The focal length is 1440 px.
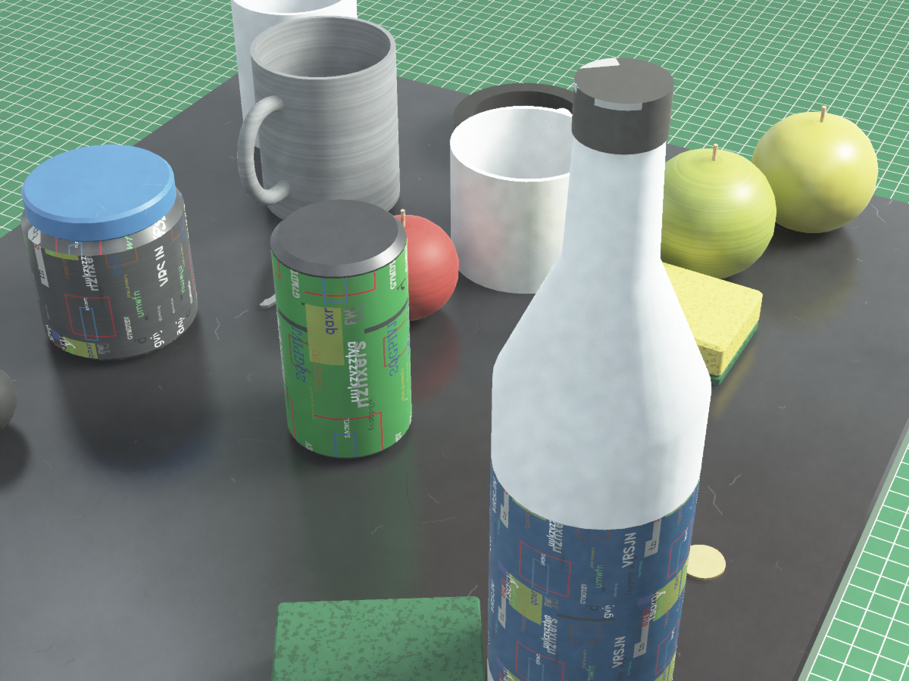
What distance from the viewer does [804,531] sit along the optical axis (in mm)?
703

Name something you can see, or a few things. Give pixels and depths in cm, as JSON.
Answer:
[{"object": "bottle", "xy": [598, 416], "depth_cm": 46.9}, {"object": "mug", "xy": [322, 115], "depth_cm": 87.1}]

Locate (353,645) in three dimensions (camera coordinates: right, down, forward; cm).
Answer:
(-4.2, 12.8, 60.2)

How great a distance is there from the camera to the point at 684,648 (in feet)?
2.114

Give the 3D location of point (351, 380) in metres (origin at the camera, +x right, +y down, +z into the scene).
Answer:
(-0.051, 0.020, 0.709)

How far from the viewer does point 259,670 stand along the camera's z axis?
0.635 m

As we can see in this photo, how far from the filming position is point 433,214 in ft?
3.065

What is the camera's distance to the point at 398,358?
72.0 centimetres

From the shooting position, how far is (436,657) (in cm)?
59.7

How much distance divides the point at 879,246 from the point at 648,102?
52.6cm

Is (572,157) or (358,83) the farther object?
(358,83)

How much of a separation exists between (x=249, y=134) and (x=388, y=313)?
0.710 ft

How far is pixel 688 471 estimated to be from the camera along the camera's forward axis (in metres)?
0.495

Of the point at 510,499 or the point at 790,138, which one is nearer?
the point at 510,499

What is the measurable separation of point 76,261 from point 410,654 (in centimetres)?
30.1

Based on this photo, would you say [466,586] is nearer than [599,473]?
No

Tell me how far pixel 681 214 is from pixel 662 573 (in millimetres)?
354

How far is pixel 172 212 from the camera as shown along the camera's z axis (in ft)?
2.588
